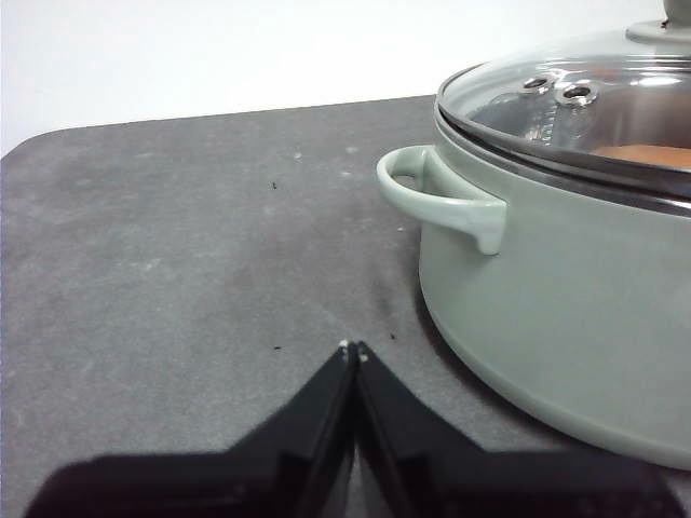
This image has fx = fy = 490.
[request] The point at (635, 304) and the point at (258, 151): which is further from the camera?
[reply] the point at (258, 151)
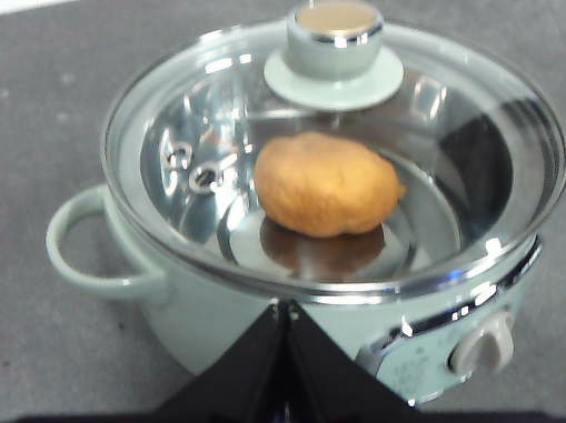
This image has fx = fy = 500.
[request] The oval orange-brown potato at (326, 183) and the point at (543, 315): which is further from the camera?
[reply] the point at (543, 315)
